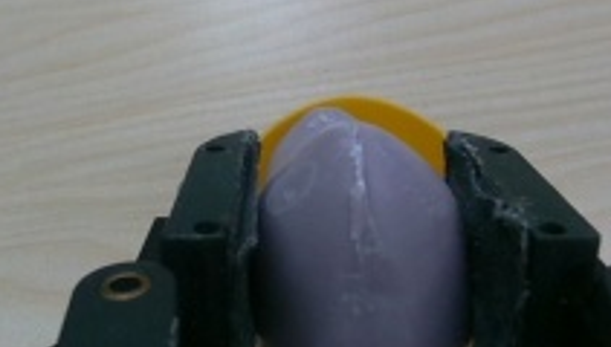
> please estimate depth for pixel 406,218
Close to 3.3in.
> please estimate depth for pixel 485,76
Close to 9.5in.
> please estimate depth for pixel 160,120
Close to 9.0in.
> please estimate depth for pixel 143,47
Close to 9.8in.
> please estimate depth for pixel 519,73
Close to 9.5in.
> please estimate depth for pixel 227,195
Close to 3.3in.
